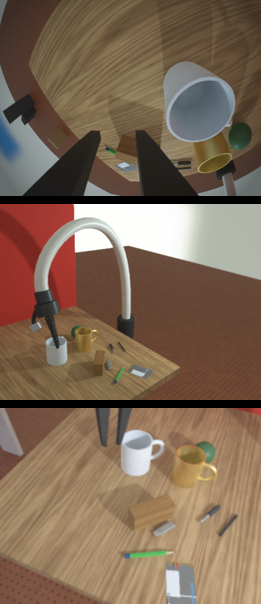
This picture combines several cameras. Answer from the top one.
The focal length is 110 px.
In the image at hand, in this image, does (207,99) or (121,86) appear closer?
(207,99)

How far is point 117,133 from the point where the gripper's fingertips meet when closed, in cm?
16.8

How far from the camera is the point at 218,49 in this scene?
0.115 metres

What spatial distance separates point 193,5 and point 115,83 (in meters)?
0.184

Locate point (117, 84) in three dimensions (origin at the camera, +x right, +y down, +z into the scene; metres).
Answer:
(-0.023, -0.023, 0.187)

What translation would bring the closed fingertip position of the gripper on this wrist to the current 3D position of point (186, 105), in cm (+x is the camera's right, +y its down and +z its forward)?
(10.6, -1.8, 8.1)

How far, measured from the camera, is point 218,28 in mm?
99

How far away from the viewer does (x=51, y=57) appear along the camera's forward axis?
19.4 cm

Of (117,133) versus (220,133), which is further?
(117,133)

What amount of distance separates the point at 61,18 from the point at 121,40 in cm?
14.7

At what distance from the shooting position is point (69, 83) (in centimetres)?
21.3

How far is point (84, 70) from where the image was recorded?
0.619 ft

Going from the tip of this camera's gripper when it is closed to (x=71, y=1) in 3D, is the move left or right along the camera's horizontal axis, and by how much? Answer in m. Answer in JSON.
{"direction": "left", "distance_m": 0.104}

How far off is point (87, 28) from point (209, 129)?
23.6 cm

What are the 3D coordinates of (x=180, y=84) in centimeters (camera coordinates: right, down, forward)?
(4.3, -1.1, 8.5)

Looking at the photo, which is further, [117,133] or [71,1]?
[117,133]

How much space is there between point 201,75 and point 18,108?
2695 mm

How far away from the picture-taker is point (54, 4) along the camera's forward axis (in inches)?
29.04

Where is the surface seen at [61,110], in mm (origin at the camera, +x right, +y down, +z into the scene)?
(-198, 36, 266)

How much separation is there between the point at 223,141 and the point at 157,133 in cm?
13.7

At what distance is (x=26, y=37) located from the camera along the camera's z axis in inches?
40.80

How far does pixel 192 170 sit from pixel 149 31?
0.404 metres

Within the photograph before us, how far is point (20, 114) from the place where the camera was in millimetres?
1348

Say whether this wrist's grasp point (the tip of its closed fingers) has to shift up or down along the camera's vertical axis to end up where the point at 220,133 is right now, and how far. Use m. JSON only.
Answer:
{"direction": "down", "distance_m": 0.036}

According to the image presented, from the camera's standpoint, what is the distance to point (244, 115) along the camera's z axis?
142 mm
